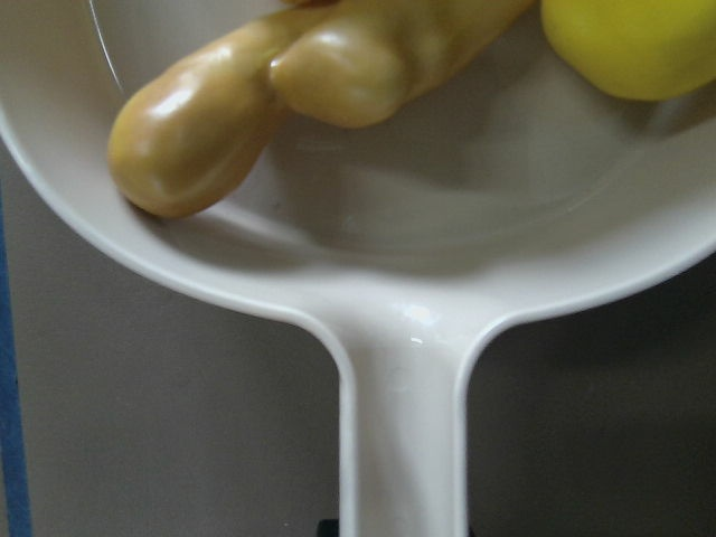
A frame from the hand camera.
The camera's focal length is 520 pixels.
nearer the camera, the point at (x=41, y=107) or the point at (x=195, y=20) = the point at (x=41, y=107)
camera range to the point at (x=215, y=233) = 0.160 metres
distance between the point at (x=552, y=512) and the point at (x=549, y=267) = 0.108 metres
viewer distance to the point at (x=549, y=267) = 0.148 metres
depth reading for the point at (x=375, y=128) = 0.173 metres
the point at (x=508, y=300) depth estimate = 0.140 metres
measured distance the point at (x=195, y=20) to the point at (x=41, y=107) = 0.057 metres
